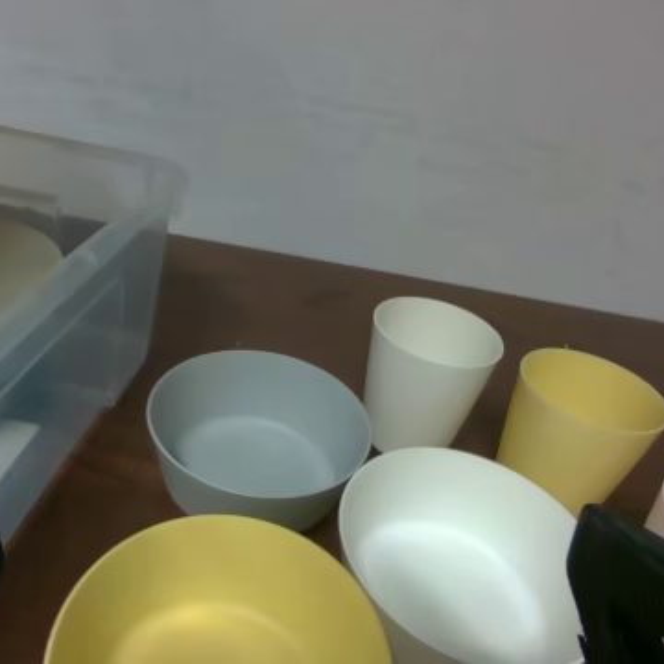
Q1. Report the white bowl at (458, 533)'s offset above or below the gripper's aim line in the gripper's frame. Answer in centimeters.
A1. 16.0 down

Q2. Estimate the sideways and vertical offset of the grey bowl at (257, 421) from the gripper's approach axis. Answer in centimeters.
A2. 1.3 left; 14.0 down

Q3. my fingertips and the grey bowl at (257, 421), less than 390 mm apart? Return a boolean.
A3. True

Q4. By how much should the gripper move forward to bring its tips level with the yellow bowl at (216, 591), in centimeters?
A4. 11.9

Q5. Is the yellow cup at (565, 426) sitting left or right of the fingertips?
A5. right

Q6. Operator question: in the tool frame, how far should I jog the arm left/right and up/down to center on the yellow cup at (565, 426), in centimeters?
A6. 14.4 right; 9.6 down

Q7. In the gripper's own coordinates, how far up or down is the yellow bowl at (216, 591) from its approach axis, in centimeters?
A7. 14.2 down

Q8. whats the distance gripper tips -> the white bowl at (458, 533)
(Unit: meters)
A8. 0.255

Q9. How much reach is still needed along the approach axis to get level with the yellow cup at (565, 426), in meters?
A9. 0.179

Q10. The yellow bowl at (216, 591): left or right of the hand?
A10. left

